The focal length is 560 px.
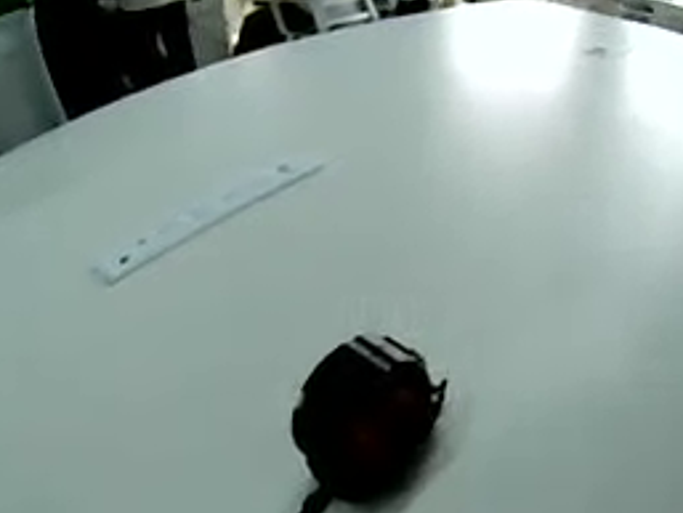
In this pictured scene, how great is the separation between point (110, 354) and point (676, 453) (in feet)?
1.428

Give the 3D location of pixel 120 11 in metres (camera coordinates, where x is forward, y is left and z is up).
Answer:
(2.792, 1.263, 1.389)

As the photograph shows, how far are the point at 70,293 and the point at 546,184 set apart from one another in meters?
0.519

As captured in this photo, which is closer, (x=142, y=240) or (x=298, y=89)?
(x=142, y=240)

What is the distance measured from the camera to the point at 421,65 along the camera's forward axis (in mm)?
1026

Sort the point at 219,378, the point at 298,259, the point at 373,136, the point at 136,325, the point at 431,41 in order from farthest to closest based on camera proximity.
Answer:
the point at 431,41 → the point at 373,136 → the point at 298,259 → the point at 136,325 → the point at 219,378

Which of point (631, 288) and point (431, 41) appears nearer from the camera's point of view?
point (631, 288)

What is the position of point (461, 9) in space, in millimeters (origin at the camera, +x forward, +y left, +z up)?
(1533, -324, 742)

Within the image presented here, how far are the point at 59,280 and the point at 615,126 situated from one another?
76.4 centimetres

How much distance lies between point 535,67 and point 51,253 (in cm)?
88.7

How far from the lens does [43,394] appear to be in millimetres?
407

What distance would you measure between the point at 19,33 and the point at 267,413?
3.301 feet

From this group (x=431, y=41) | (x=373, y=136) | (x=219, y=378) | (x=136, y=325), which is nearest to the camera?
(x=219, y=378)

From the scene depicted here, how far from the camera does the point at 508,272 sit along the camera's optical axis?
1.561ft

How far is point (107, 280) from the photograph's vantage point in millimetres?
524

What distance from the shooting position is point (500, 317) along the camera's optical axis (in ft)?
1.407

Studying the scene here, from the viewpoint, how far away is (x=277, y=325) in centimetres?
44.5

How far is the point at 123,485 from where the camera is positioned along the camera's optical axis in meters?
0.332

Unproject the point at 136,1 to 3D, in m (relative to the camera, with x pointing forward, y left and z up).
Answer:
(2.718, 1.143, 1.404)

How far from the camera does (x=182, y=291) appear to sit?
1.628 feet

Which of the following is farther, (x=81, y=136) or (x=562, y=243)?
(x=81, y=136)

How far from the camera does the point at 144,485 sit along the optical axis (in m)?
0.331

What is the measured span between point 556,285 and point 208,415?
302 mm
